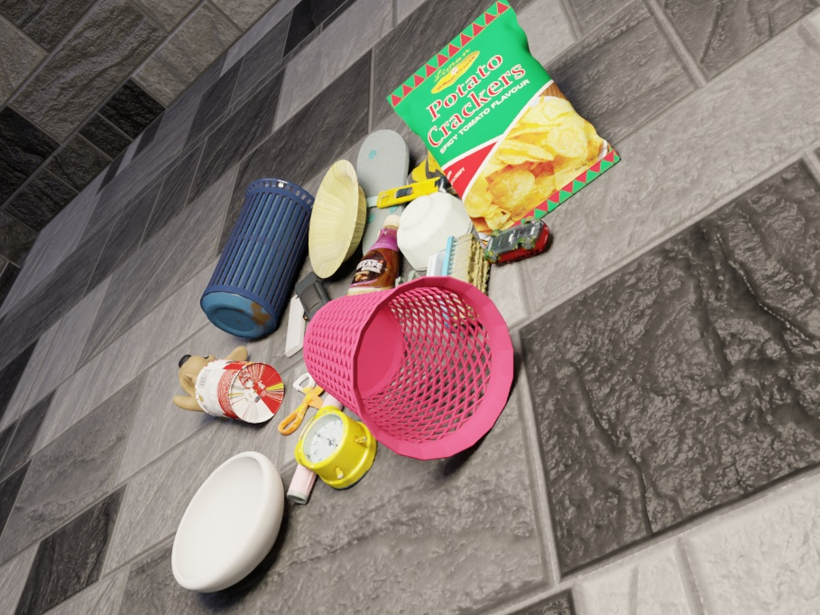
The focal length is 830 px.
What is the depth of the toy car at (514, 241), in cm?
99.0
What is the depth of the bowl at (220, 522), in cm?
101.7
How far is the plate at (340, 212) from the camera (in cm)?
129.3
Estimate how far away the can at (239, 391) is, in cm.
121.5
